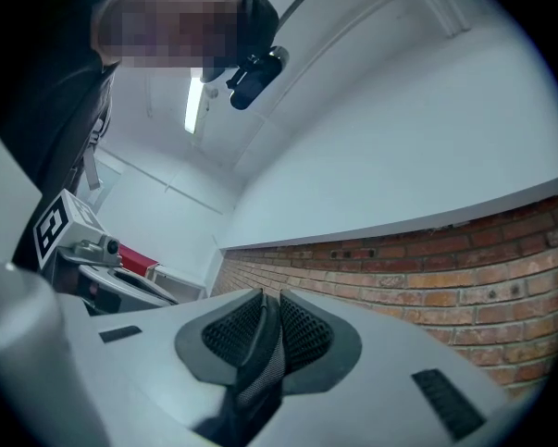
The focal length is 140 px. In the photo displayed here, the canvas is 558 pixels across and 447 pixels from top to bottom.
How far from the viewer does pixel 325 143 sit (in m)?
1.021

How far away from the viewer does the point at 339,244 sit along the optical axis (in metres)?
0.705

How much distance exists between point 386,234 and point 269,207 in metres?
1.049

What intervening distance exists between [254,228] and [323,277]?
92.5 centimetres

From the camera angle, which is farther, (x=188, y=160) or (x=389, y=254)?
(x=188, y=160)

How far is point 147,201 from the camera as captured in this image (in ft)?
6.676

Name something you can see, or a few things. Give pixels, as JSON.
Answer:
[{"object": "mesh-backed strap", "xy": [257, 369]}]

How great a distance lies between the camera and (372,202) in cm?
50.4

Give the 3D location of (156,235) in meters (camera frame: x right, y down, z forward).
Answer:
(-2.257, 0.224, 2.065)

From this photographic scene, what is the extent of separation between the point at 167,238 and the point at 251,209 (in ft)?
5.848

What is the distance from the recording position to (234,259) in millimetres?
1988

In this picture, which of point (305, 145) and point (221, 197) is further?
point (221, 197)

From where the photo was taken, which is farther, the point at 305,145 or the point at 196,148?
the point at 196,148

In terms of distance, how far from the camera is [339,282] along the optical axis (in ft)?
1.983

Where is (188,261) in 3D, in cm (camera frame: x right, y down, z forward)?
(-171.6, 72.5, 230.7)

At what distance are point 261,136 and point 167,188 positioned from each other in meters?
2.091

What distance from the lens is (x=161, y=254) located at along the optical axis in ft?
6.739

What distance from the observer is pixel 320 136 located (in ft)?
3.734
